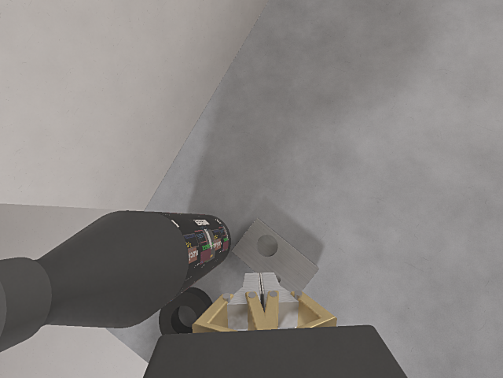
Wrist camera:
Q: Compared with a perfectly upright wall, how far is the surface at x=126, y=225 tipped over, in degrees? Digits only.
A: 27
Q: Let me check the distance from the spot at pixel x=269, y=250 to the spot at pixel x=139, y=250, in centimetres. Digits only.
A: 16.9
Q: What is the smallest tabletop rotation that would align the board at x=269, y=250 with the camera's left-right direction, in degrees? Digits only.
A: 39
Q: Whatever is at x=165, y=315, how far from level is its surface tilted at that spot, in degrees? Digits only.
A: 0
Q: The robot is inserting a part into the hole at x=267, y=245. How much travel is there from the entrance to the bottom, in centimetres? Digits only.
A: 0.9
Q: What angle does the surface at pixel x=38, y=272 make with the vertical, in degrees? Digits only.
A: 0
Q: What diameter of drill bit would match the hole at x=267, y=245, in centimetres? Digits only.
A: 2.5
